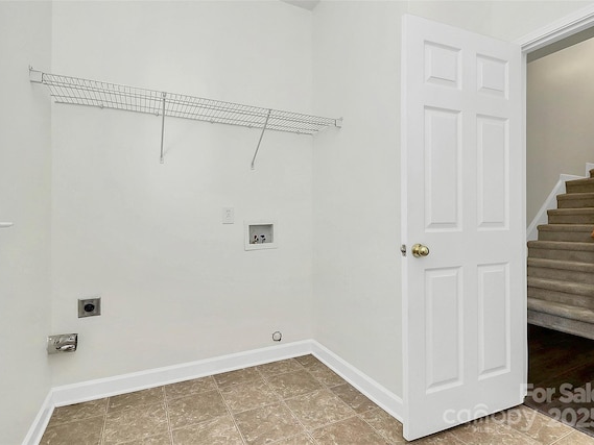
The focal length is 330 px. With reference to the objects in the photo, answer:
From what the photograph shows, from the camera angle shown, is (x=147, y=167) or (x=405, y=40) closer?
(x=405, y=40)

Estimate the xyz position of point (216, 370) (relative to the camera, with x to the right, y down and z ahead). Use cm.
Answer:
(-56, 102, 227)

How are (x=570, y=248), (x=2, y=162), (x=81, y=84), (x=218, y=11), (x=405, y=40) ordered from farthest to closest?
(x=570, y=248)
(x=218, y=11)
(x=81, y=84)
(x=405, y=40)
(x=2, y=162)

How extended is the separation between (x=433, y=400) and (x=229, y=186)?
5.74 ft

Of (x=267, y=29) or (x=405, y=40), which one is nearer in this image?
(x=405, y=40)

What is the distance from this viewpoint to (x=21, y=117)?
1.44m

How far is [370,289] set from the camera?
2.02 metres

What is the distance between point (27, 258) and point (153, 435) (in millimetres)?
1046

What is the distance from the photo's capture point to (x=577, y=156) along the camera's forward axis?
14.8 feet

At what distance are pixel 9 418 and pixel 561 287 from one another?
404cm

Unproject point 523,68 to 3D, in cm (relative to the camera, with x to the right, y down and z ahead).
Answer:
(126, -86, 185)

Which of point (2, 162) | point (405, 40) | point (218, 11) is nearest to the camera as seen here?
point (2, 162)

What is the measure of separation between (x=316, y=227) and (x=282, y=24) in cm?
158

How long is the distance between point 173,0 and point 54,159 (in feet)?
4.15

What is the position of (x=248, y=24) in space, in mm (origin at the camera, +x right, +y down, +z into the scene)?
(-349, -1435, 2387)

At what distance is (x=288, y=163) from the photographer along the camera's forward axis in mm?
2546

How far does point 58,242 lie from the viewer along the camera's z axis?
187 cm

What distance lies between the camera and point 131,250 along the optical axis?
2043 mm

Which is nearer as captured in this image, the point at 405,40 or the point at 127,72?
the point at 405,40

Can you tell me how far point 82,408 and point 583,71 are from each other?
644cm

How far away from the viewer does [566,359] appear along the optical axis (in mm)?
2419

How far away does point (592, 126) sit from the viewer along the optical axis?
4476 mm

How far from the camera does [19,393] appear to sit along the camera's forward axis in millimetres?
1393
